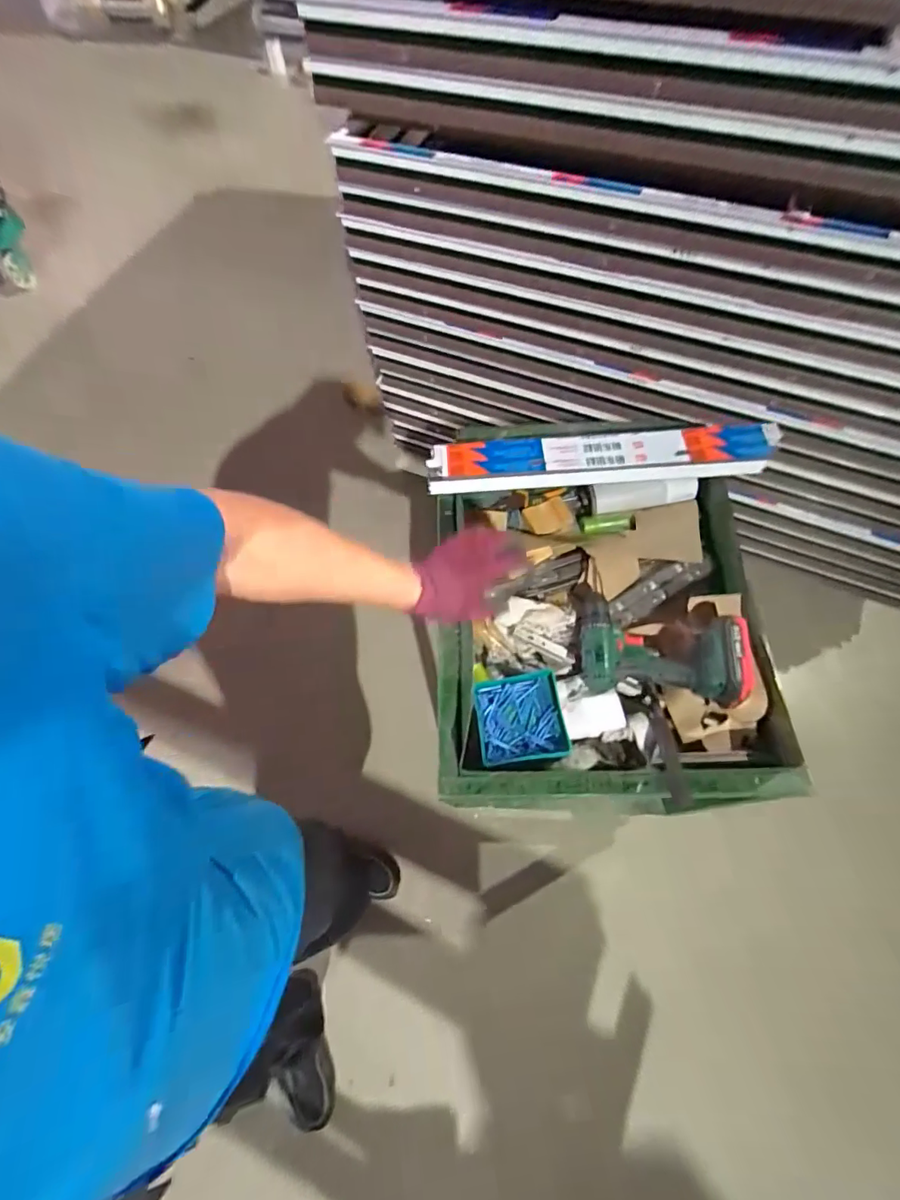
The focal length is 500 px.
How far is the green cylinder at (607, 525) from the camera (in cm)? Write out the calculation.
Endpoints: (580, 526), (634, 522)
True size ~ 9.9 cm
Apparent size = sqrt((634 - 580)**2 + (526 - 522)**2) = 54 px
Distance = focal length * true size / apparent size = 500 * 9.9 / 54 = 91.7 cm
